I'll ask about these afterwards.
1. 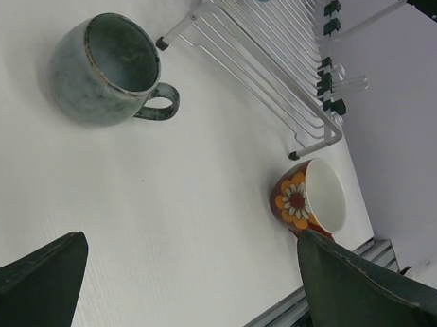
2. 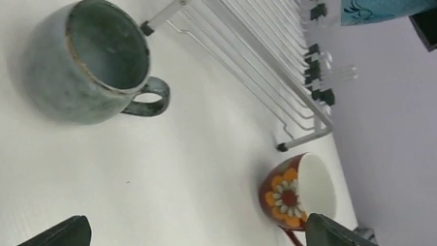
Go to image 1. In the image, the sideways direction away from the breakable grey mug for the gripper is right.
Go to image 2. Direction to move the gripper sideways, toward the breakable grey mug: left.
